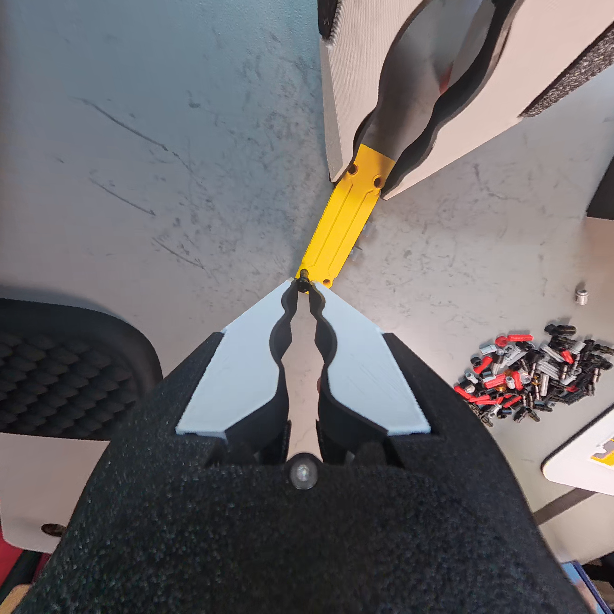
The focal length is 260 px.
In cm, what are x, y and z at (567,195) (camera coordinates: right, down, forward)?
(15.1, -6.5, 14.9)

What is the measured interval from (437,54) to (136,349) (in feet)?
0.818

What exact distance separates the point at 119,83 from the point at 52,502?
0.437 meters

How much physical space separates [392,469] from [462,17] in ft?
0.600

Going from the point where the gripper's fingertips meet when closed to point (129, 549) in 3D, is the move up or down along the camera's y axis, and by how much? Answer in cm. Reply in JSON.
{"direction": "down", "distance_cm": 5.4}

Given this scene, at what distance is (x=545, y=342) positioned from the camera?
19.7cm

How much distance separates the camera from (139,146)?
140 millimetres

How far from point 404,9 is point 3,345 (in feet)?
0.914

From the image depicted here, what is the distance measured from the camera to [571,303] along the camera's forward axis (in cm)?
18.1

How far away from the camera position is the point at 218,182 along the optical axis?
148mm

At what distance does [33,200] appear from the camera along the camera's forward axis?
0.152 meters

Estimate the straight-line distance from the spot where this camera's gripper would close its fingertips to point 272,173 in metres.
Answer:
0.064

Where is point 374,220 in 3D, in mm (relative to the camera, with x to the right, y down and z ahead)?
(41, -53, 157)

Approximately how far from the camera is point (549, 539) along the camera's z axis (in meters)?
0.341

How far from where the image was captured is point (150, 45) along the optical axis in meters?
0.121

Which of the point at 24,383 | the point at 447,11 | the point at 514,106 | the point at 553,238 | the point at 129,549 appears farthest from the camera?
the point at 24,383

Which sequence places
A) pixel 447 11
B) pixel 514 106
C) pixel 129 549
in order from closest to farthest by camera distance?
pixel 129 549 < pixel 514 106 < pixel 447 11

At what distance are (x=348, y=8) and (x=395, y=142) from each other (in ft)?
0.249

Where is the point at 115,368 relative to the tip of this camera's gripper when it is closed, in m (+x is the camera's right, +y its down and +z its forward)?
(-0.139, 0.059, 0.035)

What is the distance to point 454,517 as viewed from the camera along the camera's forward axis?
4.6 centimetres

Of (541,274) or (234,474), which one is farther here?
(541,274)

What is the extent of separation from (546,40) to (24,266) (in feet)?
0.905

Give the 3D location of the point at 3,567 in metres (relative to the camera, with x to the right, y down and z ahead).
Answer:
(-0.760, 0.653, 0.646)

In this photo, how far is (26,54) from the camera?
12.2 cm

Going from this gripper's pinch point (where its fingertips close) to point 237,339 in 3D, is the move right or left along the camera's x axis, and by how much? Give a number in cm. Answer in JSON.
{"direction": "left", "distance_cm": 2.5}

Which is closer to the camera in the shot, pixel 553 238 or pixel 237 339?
pixel 237 339

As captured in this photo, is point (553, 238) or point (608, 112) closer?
point (608, 112)
